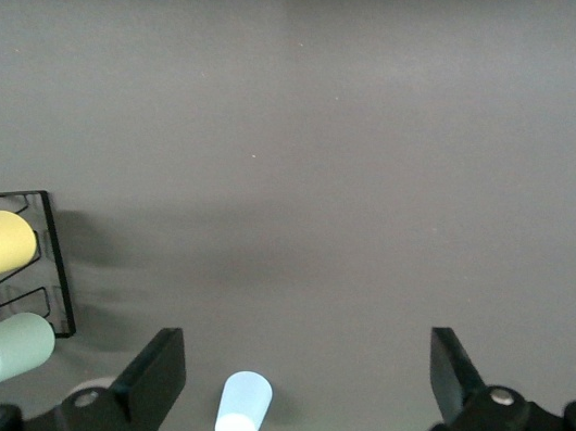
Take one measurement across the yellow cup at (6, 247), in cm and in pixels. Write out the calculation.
Real span ≈ 7.4 cm
Edge pixels: (6, 212), (6, 270)
Span in pixels = 270 - 212 = 58 px
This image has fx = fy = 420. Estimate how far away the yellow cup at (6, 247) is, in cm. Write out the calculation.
Distance from the camera = focal length * real span / span in pixels = 420 * 7.4 / 58 = 53.6 cm
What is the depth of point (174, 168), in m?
0.58
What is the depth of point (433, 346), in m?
0.14
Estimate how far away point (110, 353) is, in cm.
65.2
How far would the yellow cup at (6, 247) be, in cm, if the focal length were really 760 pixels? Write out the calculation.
Distance from the camera = focal length * real span / span in pixels = 760 * 7.4 / 58 = 97.0 cm
